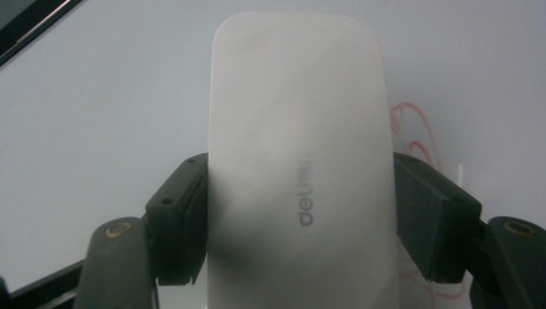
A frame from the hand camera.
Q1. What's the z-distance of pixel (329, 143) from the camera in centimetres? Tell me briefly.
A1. 9.0 centimetres from the camera.

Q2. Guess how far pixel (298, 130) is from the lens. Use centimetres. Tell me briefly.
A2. I'd say 9.0 centimetres.

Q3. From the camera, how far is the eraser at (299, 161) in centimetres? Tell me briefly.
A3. Somewhere near 8.9 centimetres.

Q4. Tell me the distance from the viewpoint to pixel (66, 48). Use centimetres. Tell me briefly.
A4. I'd say 12.5 centimetres.

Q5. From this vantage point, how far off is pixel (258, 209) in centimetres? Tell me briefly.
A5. 8.7 centimetres.

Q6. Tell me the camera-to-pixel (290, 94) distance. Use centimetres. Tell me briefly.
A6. I'd say 9.2 centimetres.

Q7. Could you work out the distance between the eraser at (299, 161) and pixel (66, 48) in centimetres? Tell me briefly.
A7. Estimated: 11.9 centimetres.

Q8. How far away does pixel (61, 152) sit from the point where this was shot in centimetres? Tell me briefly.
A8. 12.1 centimetres.

